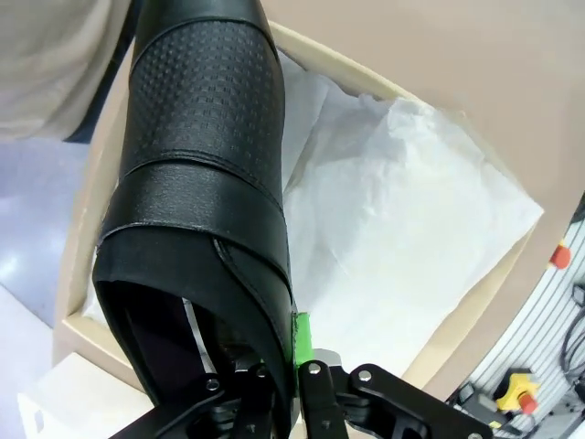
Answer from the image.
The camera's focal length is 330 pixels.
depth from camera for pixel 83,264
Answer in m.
0.269 m
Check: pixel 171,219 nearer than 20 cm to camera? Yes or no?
yes
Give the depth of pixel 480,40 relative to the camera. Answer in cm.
29.7 cm
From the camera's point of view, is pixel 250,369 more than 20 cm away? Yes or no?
no
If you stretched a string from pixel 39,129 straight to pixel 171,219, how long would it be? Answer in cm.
45.9 cm
